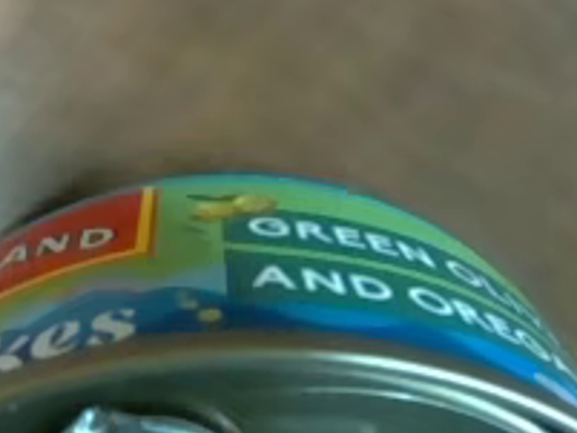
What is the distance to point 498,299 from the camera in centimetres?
8.0

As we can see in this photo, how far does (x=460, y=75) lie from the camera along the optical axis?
82mm

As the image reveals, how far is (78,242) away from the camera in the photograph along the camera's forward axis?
0.076 meters

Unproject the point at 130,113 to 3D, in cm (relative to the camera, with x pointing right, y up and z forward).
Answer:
(-1.4, 0.9, 8.3)

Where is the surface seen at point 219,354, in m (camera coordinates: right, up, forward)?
(-0.005, -0.009, 0.062)

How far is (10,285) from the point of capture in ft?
0.244

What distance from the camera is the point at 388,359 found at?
6.4 centimetres

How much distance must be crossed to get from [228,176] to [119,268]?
1.5 centimetres

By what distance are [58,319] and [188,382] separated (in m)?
0.011

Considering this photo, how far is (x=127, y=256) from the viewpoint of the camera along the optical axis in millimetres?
72

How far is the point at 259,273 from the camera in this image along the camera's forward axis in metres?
0.069

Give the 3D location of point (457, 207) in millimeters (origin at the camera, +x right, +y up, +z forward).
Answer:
(15, 1, 87)

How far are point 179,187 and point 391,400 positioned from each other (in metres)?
0.027

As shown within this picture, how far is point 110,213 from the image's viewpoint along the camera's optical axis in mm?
78

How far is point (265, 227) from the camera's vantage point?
0.075m
